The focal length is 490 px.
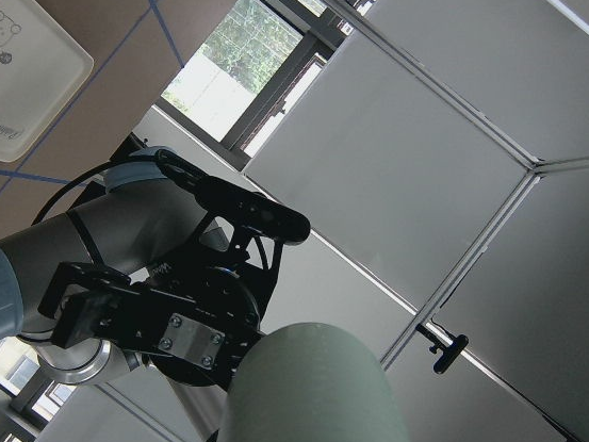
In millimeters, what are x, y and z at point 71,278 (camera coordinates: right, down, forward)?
(-105, 27, 231)

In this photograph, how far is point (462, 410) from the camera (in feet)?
8.213

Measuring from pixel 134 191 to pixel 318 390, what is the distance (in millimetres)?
334

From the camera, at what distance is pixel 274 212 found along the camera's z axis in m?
0.349

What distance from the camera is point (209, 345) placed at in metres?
0.255

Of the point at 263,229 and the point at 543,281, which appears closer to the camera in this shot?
the point at 263,229

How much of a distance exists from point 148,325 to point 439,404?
2532 millimetres

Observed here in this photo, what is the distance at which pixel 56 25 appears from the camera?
0.654 m

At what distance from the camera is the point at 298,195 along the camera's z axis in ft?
6.247

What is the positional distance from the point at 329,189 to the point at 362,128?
24.4cm

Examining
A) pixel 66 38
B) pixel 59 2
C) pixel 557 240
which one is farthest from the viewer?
pixel 557 240

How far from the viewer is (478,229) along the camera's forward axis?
1.675 metres

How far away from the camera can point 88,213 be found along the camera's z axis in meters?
0.413

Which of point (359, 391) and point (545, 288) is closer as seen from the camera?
point (359, 391)

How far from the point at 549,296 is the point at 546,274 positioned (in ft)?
0.372

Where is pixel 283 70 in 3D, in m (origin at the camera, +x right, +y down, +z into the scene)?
(-0.059, -0.824, 2.697)

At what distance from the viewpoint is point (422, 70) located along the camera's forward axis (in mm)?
1338

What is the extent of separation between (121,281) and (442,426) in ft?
8.501

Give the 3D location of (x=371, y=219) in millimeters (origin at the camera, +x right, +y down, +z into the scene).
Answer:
(265, -4, 1724)

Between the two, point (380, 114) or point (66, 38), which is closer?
point (66, 38)

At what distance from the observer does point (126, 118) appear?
1.168m

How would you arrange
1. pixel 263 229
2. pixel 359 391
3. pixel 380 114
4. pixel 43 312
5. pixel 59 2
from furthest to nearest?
pixel 380 114
pixel 59 2
pixel 263 229
pixel 43 312
pixel 359 391

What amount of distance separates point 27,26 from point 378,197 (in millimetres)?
1272
